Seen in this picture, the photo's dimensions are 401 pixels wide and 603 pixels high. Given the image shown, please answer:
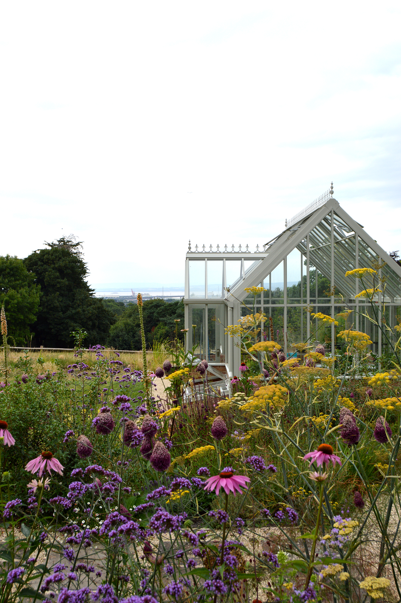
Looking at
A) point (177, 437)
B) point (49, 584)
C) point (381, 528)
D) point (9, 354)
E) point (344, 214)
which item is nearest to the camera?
point (49, 584)

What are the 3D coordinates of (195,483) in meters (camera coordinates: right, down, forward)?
(-0.03, 0.87, 1.68)

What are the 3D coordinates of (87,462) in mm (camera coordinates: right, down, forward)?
(-1027, 1469, 3223)

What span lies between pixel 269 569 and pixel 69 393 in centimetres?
306

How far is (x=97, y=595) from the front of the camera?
43.9 inches

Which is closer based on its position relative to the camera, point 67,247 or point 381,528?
point 381,528

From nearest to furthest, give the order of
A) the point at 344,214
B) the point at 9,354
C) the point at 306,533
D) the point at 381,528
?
the point at 381,528, the point at 306,533, the point at 344,214, the point at 9,354

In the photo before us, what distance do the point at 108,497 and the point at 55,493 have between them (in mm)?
1749

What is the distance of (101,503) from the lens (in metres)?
2.93

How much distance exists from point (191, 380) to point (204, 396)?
35.7 inches

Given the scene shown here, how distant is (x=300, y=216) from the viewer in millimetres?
9672

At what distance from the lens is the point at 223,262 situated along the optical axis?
1173 cm

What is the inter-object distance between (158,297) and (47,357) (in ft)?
67.8

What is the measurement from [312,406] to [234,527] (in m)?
2.47

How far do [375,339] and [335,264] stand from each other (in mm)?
2119

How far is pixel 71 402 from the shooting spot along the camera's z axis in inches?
169

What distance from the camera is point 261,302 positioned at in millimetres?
8078

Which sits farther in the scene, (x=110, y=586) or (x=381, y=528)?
(x=381, y=528)

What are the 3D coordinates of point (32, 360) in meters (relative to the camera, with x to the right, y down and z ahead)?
(-5.19, 1.82, 10.93)

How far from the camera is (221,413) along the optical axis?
4262 mm

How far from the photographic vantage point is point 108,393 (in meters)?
4.18

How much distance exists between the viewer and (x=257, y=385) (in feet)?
12.4
